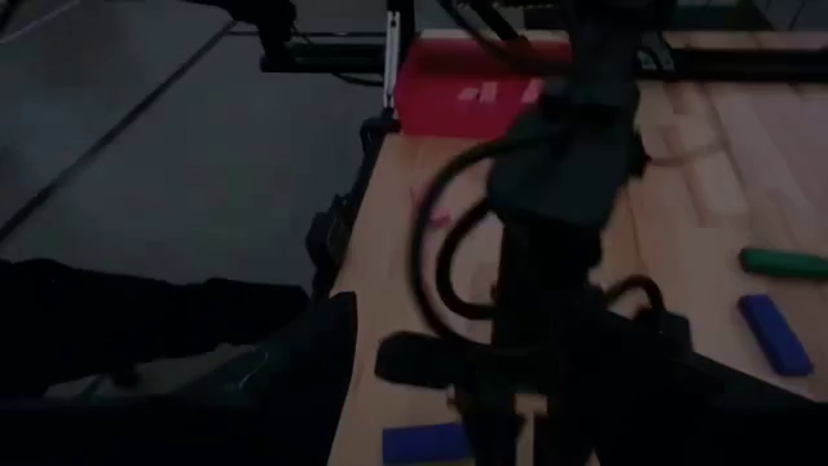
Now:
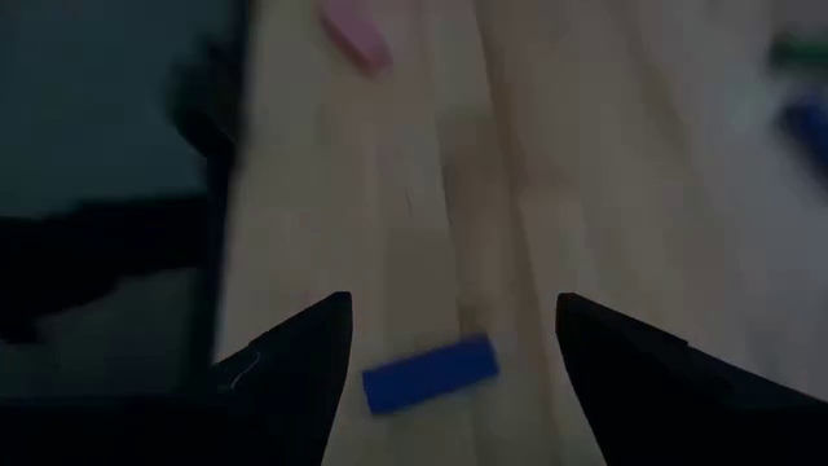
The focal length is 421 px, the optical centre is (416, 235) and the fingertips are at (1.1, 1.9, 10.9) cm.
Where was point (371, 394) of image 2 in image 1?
[385, 444]
